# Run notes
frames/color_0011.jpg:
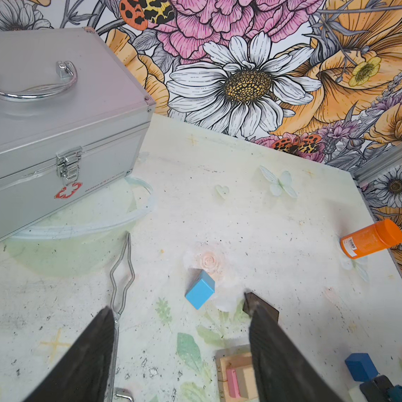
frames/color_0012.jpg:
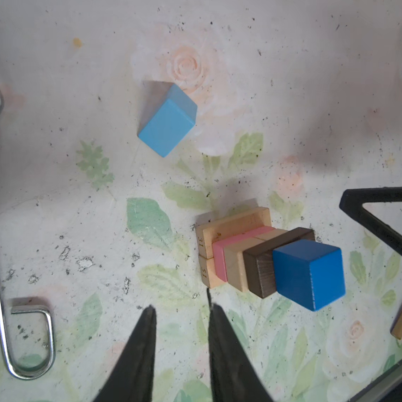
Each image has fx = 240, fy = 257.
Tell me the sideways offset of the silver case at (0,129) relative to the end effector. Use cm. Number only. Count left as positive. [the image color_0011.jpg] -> 16.6
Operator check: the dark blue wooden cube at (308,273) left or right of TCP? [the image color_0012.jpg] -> right
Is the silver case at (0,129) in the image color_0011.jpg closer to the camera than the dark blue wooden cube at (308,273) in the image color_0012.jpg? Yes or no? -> no
